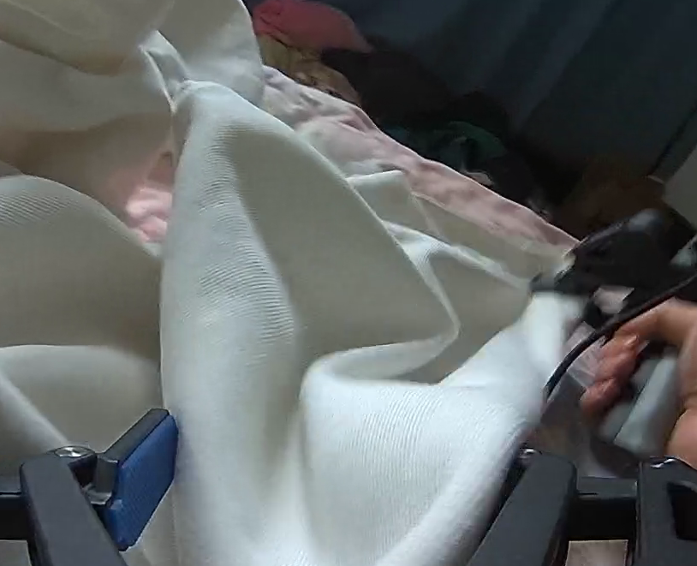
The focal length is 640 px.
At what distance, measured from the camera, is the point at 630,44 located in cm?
177.6

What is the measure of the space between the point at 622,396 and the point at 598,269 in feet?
0.27

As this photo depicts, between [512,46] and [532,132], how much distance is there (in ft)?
0.95

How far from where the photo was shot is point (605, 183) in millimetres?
1760

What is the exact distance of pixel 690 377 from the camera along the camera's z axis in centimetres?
32.3

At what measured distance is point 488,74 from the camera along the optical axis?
1736 millimetres

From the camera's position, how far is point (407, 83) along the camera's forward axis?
1388mm

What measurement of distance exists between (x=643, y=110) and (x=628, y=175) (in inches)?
13.86

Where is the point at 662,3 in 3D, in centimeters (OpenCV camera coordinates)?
(100.6, -86.8, 171.1)

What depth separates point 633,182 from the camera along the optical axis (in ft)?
5.64

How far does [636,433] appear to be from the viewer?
12.87 inches

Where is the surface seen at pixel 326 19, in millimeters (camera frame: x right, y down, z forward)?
(-45, -623, 1428)

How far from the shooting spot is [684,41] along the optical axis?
5.894 ft

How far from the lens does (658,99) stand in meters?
1.91

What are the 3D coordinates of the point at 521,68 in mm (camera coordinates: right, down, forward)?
(511, -622, 1754)

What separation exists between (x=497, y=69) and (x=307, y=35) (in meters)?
0.63

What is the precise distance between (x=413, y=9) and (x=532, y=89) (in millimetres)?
435
